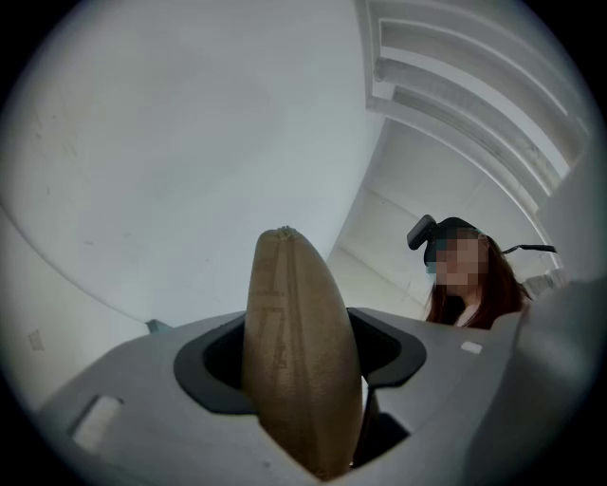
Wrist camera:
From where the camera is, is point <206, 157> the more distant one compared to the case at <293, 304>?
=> Yes
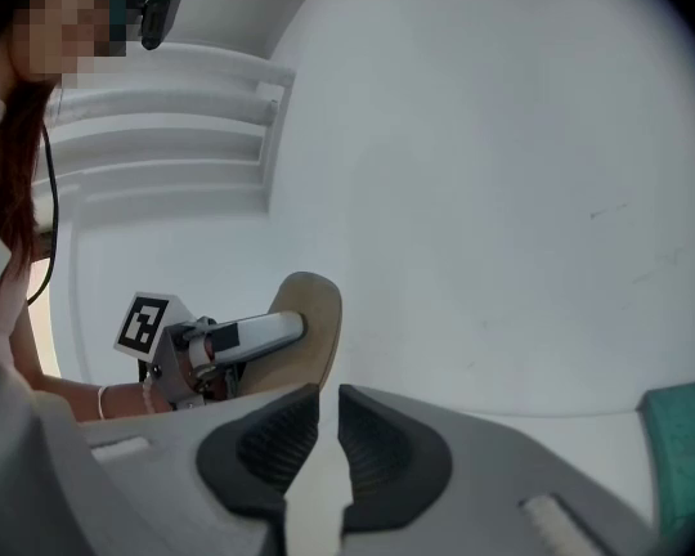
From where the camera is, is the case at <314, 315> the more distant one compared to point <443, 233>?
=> No
